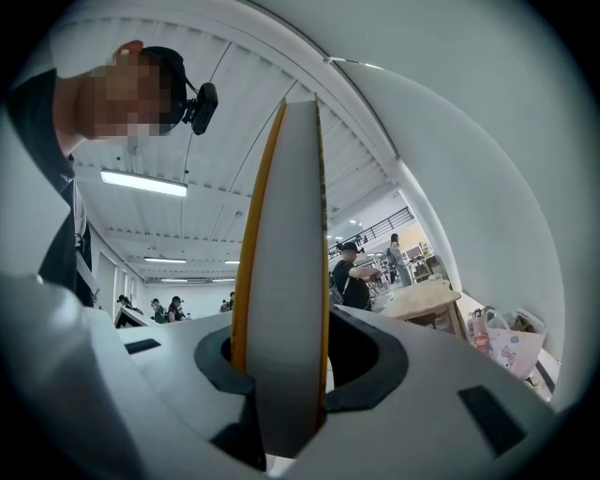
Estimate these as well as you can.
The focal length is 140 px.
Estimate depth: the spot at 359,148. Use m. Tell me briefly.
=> Roughly 1.87 metres.
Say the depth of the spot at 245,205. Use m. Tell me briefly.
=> Roughly 2.39 metres.
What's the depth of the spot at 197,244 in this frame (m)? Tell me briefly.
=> Around 3.26 metres.
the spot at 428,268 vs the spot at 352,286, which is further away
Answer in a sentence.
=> The spot at 428,268 is farther.
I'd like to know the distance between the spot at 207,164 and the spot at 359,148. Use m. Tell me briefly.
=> Looks like 2.16 metres.
